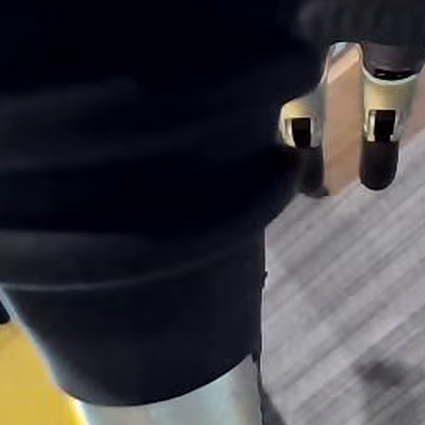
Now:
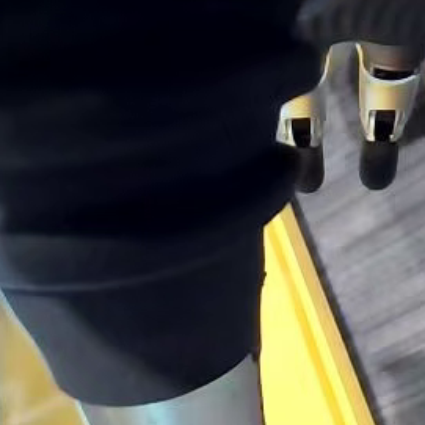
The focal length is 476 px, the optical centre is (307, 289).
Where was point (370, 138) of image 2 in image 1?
on the gripper
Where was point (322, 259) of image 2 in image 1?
hidden
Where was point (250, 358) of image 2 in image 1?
on the gripper
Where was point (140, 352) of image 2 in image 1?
on the gripper
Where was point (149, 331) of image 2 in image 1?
on the gripper
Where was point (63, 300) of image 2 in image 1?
on the gripper
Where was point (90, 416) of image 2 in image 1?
on the gripper
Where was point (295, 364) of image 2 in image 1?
out of view
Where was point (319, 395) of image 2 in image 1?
out of view
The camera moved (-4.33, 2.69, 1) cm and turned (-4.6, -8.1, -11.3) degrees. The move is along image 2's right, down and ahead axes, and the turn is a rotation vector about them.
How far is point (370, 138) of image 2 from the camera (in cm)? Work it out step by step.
Same point in image 1: it moves with the camera, so can't triangulate
Depth by eye ~ 18.6 cm
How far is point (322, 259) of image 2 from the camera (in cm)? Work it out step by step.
Same point in image 1: hidden, so can't triangulate
Depth by eye ~ 71.0 cm
